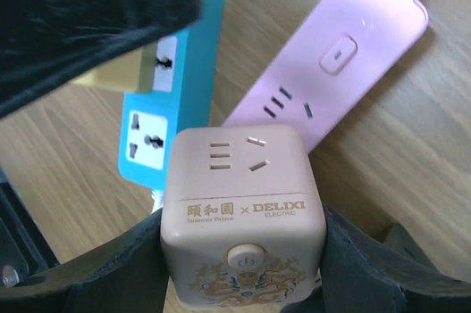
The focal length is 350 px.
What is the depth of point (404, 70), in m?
0.180
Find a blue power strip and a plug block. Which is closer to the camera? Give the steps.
Blue power strip: pixel (163, 122), depth ≈ 22.0 cm
Plug block: pixel (244, 210), depth ≈ 11.7 cm
Comparison: 11.7 < 22.0
Closer: plug block
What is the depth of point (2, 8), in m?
0.074
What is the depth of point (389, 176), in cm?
18.9
